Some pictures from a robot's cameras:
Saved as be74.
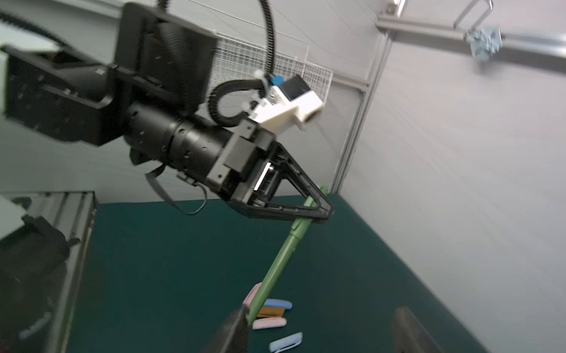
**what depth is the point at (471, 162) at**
about 54.8 centimetres

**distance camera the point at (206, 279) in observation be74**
about 53.0 centimetres

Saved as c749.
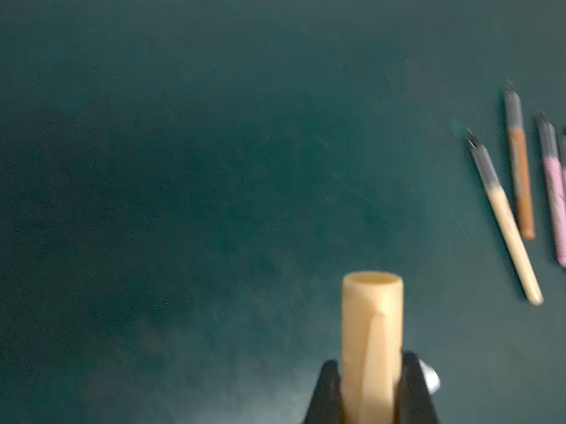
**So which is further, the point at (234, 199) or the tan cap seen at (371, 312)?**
the point at (234, 199)

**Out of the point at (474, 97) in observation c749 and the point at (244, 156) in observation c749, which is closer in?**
the point at (244, 156) in observation c749

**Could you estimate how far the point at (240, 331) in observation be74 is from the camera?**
about 9.2 centimetres

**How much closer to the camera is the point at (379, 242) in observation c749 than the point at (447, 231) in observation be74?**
36.2 centimetres

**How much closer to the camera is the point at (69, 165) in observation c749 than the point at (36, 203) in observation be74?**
41.8 centimetres

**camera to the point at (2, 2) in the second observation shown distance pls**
about 20.0 centimetres

